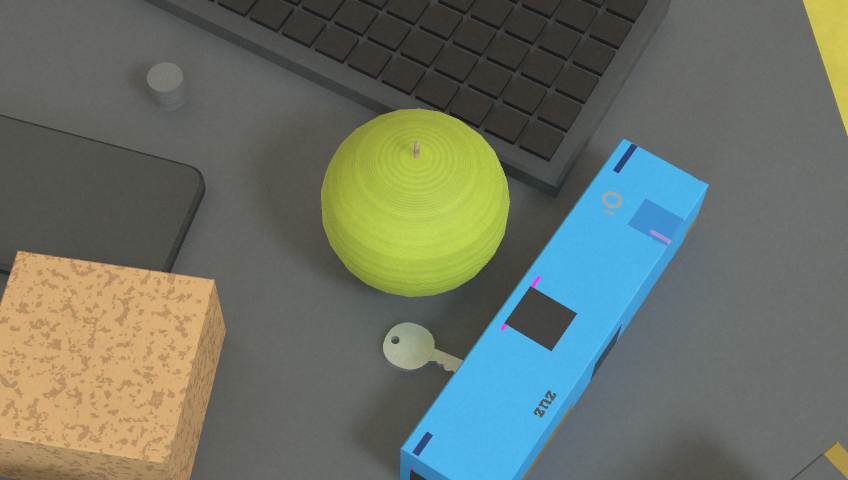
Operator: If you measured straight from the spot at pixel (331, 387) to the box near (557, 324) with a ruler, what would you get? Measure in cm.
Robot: ~10.5 cm
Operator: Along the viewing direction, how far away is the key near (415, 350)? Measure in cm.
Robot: ~65.0 cm
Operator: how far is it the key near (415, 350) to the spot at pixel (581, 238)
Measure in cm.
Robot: ~9.0 cm
